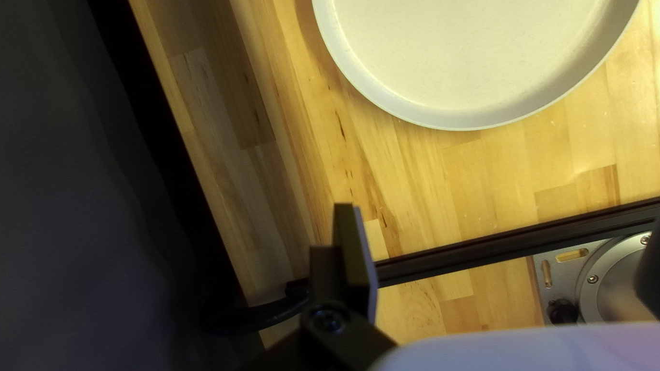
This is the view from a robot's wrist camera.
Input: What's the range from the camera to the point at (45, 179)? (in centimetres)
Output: 43.1 cm
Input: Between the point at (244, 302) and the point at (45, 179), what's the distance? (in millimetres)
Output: 227 mm
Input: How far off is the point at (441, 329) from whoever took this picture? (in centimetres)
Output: 52.1 cm
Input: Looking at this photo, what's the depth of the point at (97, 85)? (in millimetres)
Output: 551 mm
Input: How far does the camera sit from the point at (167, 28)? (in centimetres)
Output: 44.2 cm
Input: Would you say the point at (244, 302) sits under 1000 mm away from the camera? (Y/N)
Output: Y
